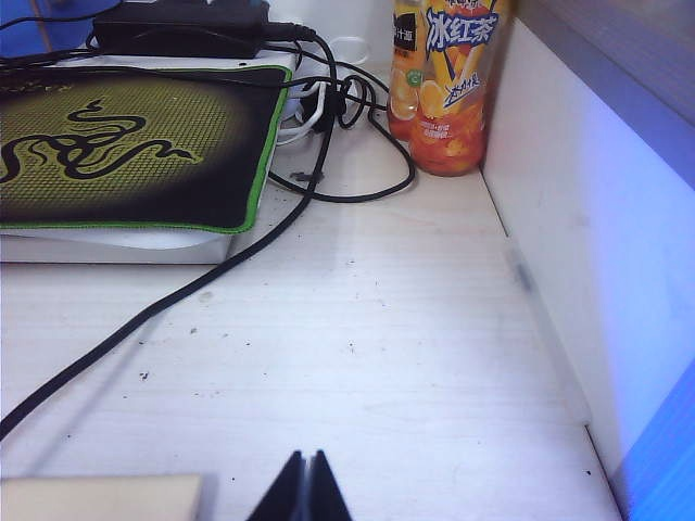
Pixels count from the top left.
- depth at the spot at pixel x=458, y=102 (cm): 40
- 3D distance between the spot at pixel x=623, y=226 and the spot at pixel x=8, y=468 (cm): 30
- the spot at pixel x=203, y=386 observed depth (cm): 26
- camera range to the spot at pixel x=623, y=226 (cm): 23
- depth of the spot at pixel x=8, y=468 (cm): 23
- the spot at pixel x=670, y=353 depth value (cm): 19
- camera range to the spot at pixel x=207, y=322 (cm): 30
